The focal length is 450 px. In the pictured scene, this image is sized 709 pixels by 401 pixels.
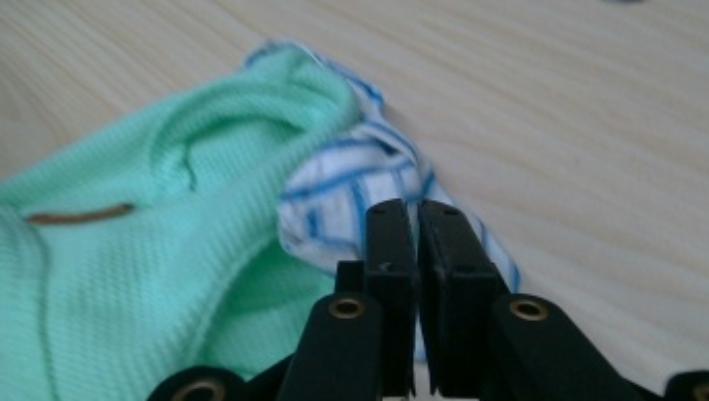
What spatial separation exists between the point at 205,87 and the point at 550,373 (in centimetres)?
15.5

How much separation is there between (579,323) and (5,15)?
32.5 cm

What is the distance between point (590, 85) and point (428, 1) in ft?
0.307

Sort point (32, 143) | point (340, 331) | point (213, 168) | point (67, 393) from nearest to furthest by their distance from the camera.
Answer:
point (340, 331) < point (67, 393) < point (213, 168) < point (32, 143)

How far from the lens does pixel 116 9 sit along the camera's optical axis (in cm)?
25.1

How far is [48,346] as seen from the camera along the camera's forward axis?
13.6 cm

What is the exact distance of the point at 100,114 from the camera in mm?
211

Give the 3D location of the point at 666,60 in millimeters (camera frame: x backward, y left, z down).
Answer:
(-204, -145, -65)

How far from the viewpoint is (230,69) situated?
220mm

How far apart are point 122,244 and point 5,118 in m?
0.121

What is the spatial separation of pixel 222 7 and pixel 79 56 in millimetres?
77

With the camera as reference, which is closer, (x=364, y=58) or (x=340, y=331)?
(x=340, y=331)

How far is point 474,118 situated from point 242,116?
3.84 inches

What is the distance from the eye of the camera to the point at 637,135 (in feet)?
0.605

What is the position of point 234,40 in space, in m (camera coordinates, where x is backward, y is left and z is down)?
(-0.231, 0.061, -0.082)

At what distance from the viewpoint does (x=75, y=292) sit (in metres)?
0.143

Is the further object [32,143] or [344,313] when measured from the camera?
[32,143]

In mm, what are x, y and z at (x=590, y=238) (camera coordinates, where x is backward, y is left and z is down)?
(-163, -87, 14)

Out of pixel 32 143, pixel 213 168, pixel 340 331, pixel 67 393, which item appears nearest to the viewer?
pixel 340 331

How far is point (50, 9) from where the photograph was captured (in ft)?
0.837

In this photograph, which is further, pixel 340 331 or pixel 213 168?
pixel 213 168

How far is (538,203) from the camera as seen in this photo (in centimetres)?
17.2

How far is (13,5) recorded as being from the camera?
260 millimetres
